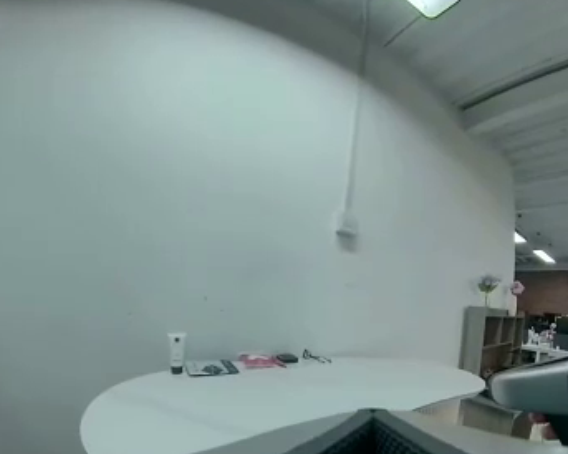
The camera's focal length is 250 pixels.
**Question:** Compared with the spot at (474, 189), is the spot at (282, 184) farther from the camera? Reply YES or NO.
**Answer:** NO.

**Question:** Is the spot at (317, 211) at less than 200 cm from the camera? Reply YES or NO.
**Answer:** YES.

**Question:** What depth does the camera see the spot at (363, 347) at? Report lengths in centimeters. Tell me briefly.
**Answer:** Along the camera's viewing axis, the spot at (363, 347) is 95.0 cm out.

